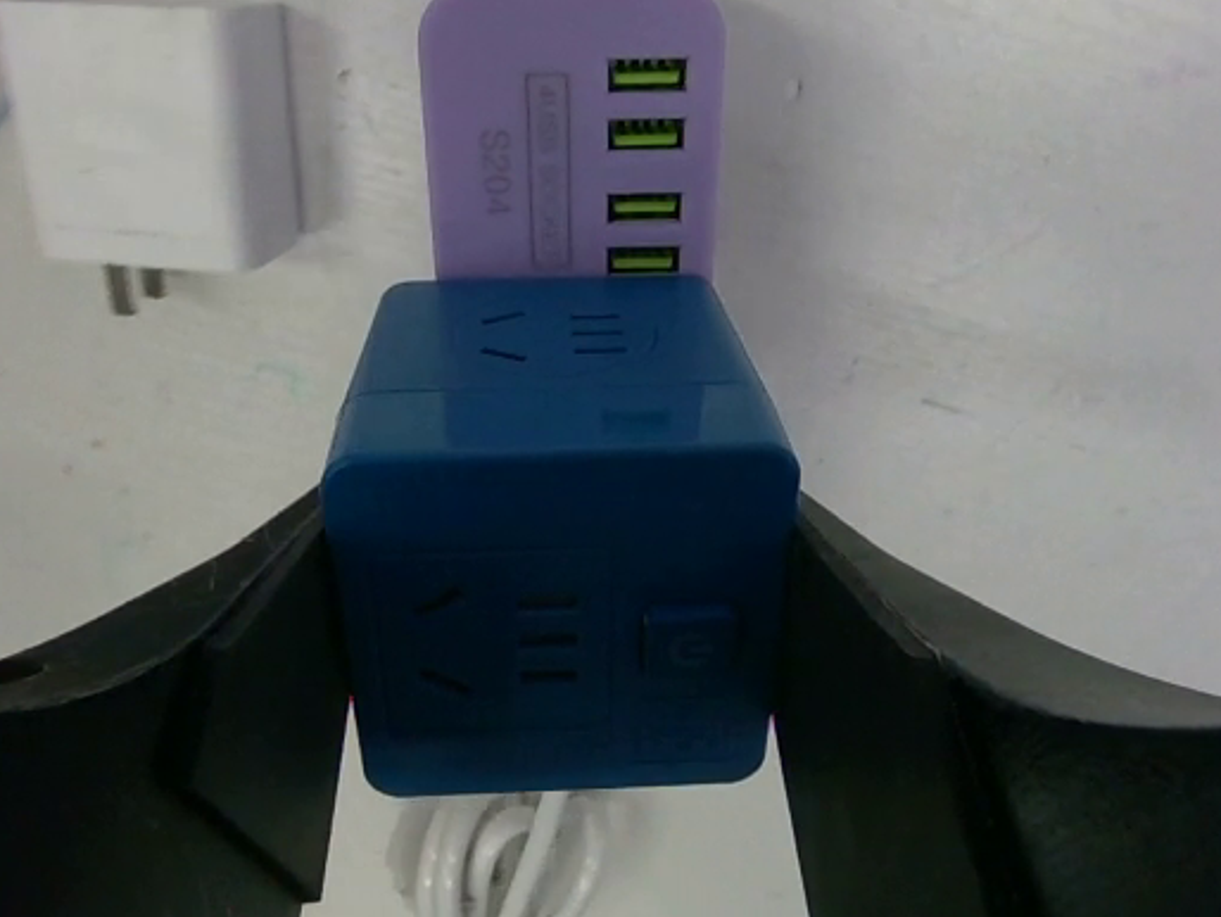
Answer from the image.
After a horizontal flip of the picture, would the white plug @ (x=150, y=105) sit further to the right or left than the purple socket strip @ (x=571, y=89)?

Right.

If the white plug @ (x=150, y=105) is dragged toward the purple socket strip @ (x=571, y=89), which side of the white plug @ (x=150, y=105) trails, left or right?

Left.

